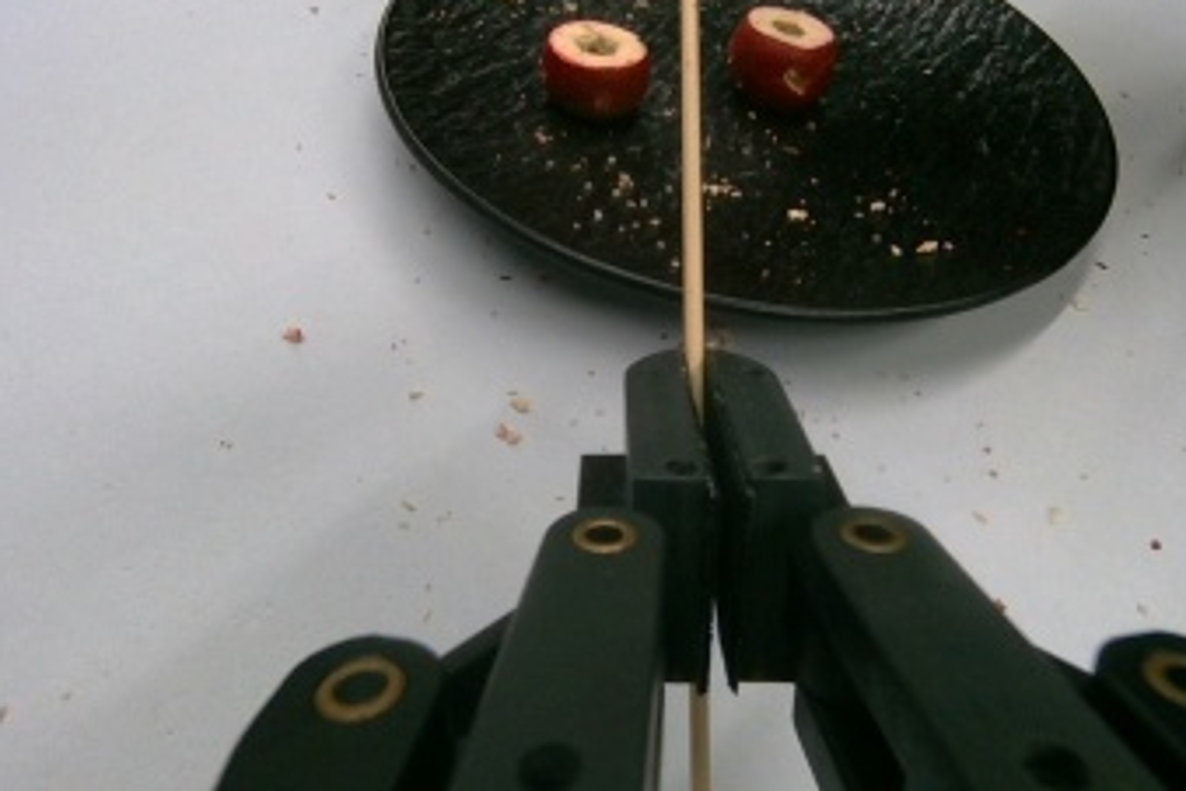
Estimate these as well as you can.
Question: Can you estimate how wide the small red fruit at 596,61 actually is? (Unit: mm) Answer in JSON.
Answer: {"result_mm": 28}

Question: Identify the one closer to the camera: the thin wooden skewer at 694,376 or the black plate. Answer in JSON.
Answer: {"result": "thin wooden skewer"}

